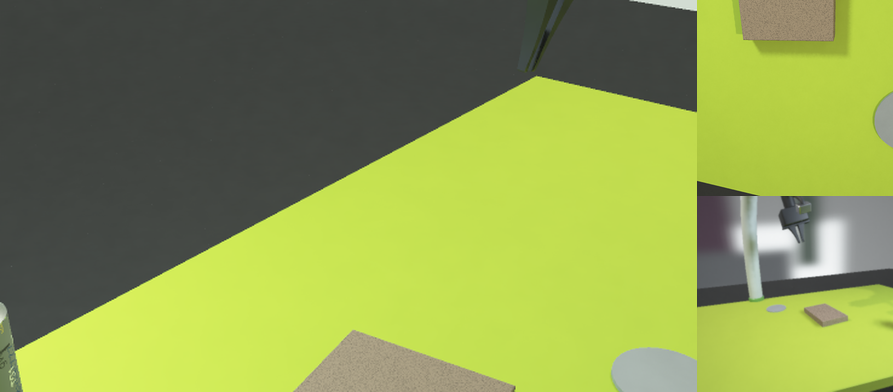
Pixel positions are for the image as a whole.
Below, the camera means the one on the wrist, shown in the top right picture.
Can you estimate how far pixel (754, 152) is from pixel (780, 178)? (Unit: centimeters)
6.2cm

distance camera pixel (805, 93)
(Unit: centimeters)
43.9cm

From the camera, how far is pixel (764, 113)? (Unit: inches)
18.4in

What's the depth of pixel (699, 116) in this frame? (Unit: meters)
0.493m

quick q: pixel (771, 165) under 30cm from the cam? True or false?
false

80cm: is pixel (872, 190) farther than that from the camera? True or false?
false

